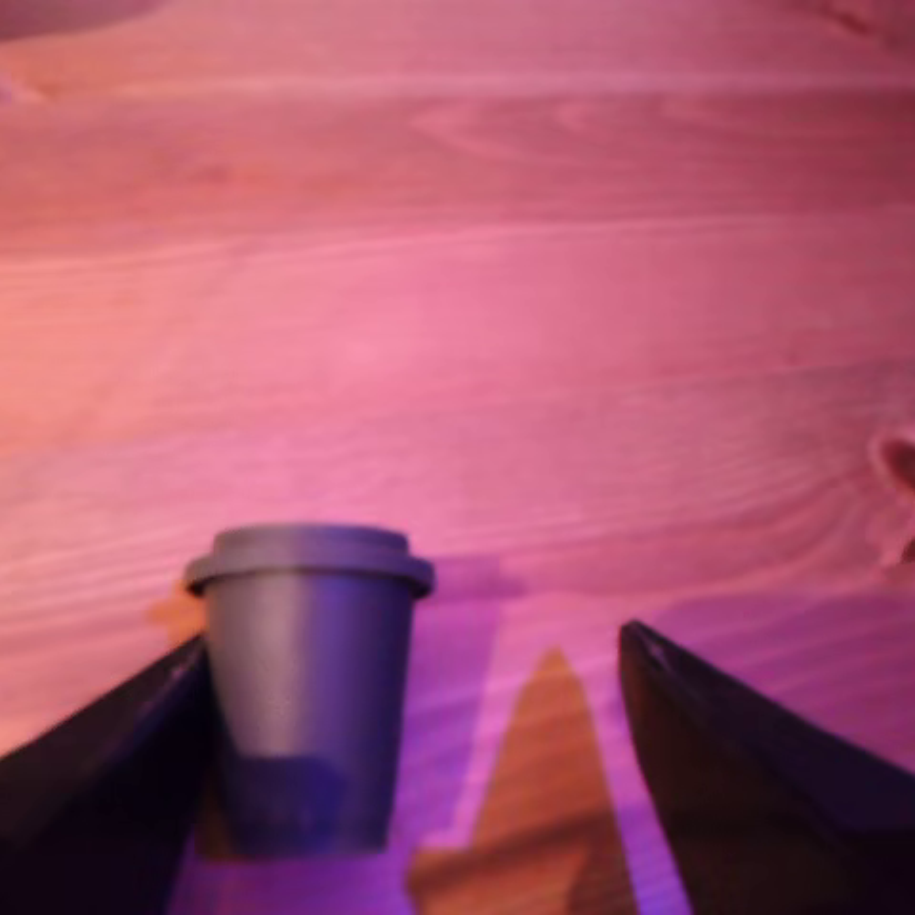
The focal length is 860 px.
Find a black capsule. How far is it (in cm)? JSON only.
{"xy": [307, 677], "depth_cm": 11.2}
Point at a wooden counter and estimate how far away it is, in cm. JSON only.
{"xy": [530, 344], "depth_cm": 18.4}
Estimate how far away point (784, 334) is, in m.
0.196
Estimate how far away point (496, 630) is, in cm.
14.8
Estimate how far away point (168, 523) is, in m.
0.150
